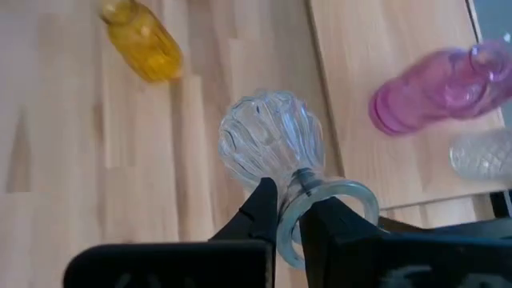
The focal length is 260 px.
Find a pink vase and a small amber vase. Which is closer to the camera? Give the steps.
Pink vase: at (456, 85), depth ≈ 20.6 cm
Small amber vase: at (148, 48), depth ≈ 29.0 cm
Comparison: 20.6 < 29.0
Closer to the camera: pink vase
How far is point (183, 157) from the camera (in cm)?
33.9
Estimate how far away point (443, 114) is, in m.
0.23
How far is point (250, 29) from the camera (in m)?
0.37
